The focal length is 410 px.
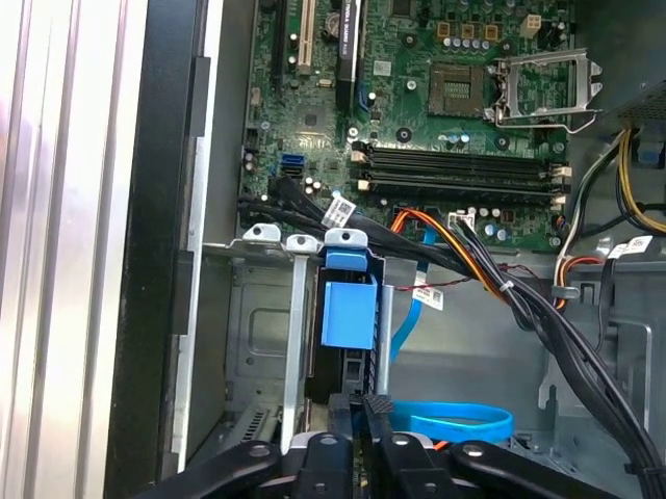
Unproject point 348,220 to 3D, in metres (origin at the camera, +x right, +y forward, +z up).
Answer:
(0.010, 0.240, 0.020)

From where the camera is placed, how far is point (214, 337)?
27.7 cm

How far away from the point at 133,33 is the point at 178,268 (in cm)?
28.2

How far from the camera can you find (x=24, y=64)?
1.095 ft

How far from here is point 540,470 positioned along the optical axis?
0.100 meters

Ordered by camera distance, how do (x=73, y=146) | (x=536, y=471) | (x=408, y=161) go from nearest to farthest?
(x=536, y=471)
(x=408, y=161)
(x=73, y=146)

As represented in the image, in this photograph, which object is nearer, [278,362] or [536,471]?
[536,471]

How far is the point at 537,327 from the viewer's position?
243 mm

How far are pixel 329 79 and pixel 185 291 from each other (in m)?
0.224

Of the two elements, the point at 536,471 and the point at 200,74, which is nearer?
the point at 536,471

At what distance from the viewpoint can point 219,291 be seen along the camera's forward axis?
281mm

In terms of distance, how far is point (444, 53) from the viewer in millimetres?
315

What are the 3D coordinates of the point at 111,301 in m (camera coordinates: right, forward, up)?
(-0.173, 0.322, -0.036)

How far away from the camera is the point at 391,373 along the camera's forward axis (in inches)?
12.70

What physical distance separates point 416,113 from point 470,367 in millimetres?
201

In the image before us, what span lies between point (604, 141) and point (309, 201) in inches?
9.57

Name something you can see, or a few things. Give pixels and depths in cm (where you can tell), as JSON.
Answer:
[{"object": "blue flat cable", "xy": [457, 421]}, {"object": "disk", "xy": [346, 312], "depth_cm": 16.6}]

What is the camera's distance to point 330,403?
156 millimetres
